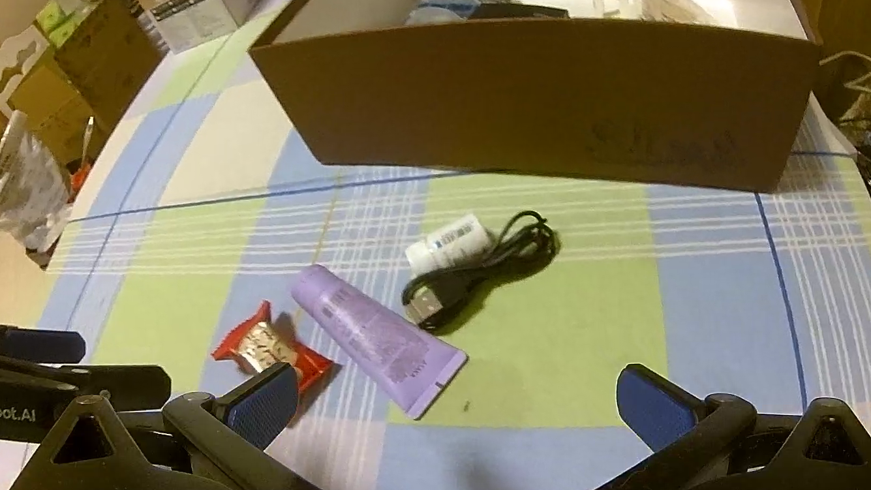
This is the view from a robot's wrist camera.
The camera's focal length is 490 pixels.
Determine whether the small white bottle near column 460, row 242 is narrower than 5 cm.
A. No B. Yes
B. Yes
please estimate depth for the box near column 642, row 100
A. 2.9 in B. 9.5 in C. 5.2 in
B. 9.5 in
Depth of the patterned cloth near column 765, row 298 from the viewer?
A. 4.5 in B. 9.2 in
B. 9.2 in
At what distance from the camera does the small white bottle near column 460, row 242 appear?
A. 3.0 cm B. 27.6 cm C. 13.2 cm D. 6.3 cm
B. 27.6 cm
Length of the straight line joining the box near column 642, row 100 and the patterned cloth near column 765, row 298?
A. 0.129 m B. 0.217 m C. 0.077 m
A. 0.129 m
